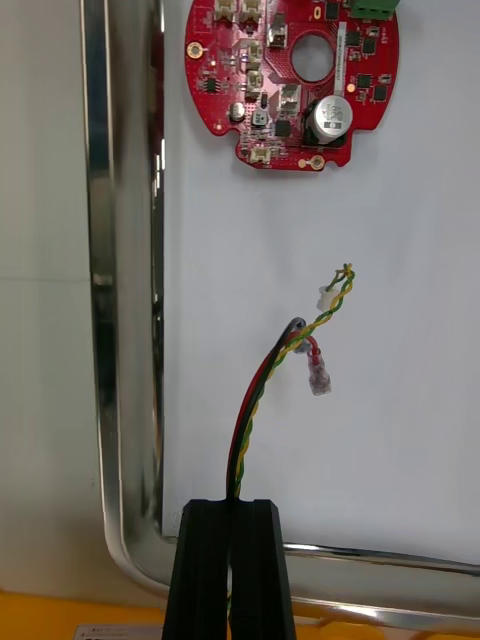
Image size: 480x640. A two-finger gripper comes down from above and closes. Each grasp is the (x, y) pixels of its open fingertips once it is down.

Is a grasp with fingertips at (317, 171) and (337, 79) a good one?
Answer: Yes

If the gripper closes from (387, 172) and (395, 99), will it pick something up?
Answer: No

